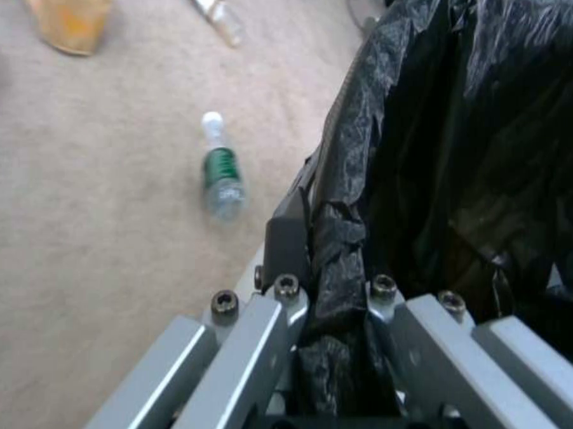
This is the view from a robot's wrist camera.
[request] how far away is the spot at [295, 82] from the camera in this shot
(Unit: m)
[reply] 0.907
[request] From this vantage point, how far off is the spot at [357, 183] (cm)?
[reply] 11.4
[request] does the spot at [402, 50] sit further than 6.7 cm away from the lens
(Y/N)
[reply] Y
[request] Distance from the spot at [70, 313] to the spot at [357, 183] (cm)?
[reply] 35.7
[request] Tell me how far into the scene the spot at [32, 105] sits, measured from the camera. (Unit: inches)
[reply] 16.7
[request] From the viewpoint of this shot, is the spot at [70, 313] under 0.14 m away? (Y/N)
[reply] N
